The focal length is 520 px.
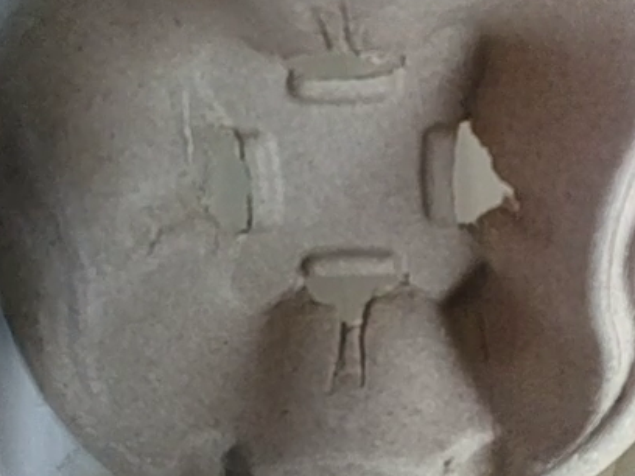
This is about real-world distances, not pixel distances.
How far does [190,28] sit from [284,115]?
0.030 meters

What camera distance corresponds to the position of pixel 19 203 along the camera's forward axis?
0.237 feet

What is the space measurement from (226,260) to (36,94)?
5.3 centimetres

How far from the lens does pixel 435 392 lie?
0.299 feet

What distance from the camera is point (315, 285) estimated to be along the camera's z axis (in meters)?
0.112

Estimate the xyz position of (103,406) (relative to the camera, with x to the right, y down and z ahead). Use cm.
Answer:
(-3.7, 2.8, 8.1)

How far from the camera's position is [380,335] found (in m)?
0.100

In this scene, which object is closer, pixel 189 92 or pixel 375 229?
pixel 189 92

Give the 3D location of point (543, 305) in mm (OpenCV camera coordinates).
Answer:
(38, 11, 82)

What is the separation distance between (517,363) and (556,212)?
0.099ft

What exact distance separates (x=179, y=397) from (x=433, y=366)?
4.8cm

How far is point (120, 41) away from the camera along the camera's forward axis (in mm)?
71

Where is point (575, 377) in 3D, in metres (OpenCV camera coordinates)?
(0.041, 0.022, 0.075)

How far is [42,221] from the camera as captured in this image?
0.243 ft

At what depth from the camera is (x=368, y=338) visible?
99mm

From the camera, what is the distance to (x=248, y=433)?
0.293 ft

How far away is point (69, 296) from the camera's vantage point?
77 mm

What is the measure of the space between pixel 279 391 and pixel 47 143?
59mm

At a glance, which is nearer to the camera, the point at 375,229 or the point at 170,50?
the point at 170,50

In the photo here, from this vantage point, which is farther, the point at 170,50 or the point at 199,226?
the point at 199,226
